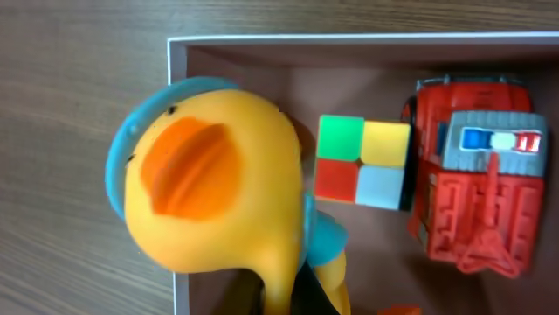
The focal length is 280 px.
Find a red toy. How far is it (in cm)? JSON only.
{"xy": [478, 152], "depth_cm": 13.5}
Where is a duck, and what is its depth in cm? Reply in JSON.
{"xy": [212, 202], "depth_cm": 7.1}
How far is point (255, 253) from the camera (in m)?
0.069
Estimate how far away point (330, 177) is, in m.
0.167
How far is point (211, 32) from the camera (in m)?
0.224
